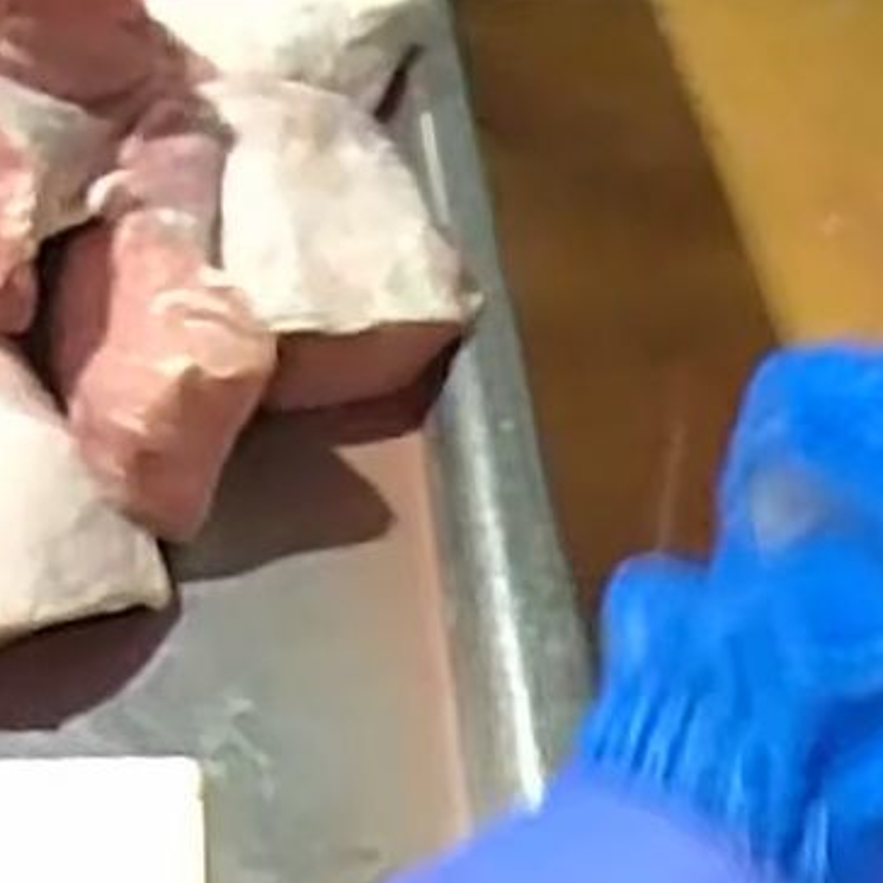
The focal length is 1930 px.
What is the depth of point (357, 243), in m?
0.816
